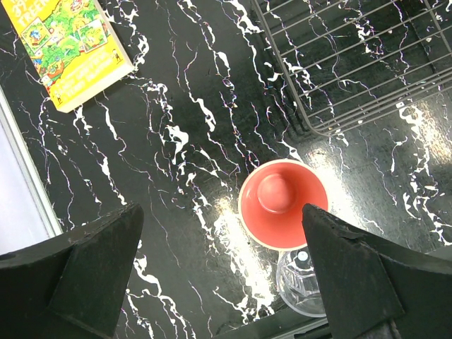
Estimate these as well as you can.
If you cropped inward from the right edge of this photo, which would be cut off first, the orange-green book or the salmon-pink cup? The salmon-pink cup
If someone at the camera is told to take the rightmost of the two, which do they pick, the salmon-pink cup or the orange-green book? The salmon-pink cup
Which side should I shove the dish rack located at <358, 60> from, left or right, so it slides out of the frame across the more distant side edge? Right
